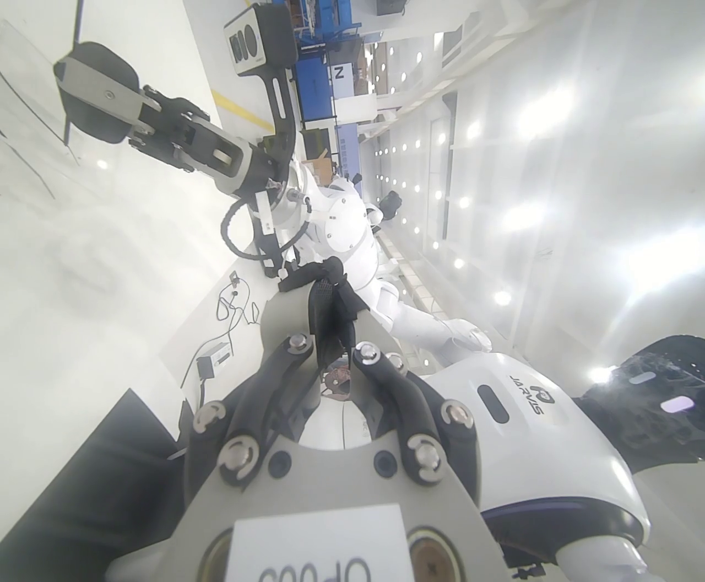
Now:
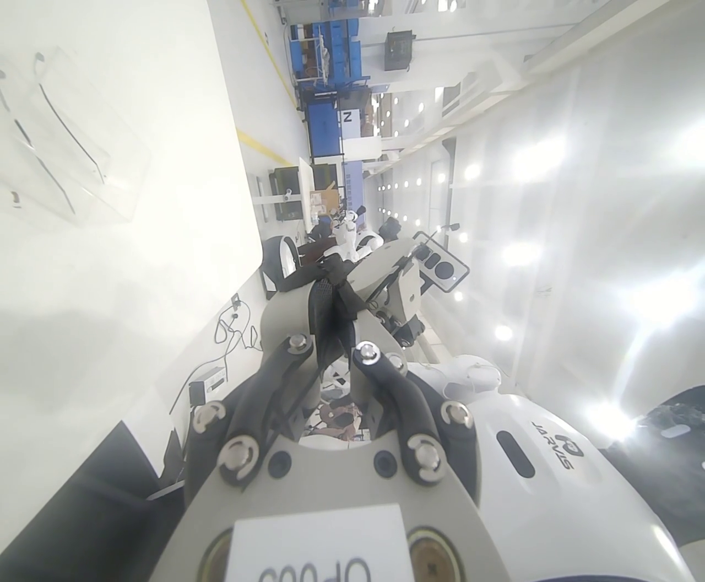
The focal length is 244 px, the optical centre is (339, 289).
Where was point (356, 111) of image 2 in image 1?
[347, 66]
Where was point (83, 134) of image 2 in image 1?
[47, 111]
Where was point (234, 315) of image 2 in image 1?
[234, 292]
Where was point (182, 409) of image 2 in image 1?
[192, 382]
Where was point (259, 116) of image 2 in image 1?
[242, 77]
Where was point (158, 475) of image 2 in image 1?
[175, 439]
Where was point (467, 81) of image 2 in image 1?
[470, 24]
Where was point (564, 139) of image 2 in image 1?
[573, 88]
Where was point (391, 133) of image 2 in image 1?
[387, 89]
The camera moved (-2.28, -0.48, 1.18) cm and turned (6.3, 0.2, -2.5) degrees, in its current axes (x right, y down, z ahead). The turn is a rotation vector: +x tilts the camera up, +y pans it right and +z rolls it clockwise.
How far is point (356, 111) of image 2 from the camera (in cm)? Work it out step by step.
Match in image 1: (347, 66)
Lens distortion: small
With the camera's turn undone = (347, 66) rotated by (-6.3, -0.2, 2.5) degrees = (354, 111)
Shift in x = 354 − 356 = -2 px, too small to triangulate
Estimated depth ≈ 614.9 cm
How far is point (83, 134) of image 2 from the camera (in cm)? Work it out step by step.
Match in image 1: (47, 111)
Lens distortion: small
With the camera's turn undone = (47, 111) rotated by (-6.3, -0.2, 2.5) degrees = (73, 137)
Shift in x = 73 − 83 = -10 px
Pixels from centre = 73 − 339 = -266 px
Depth = (focal length × move right − pixels from centre × move ahead) ÷ shift = (244 × (-2.28) − (-266) × 1.18) ÷ (-10) = (-556.32 − (-313.88)) ÷ (-10) = -242.44 ÷ (-10) = 24.2 cm
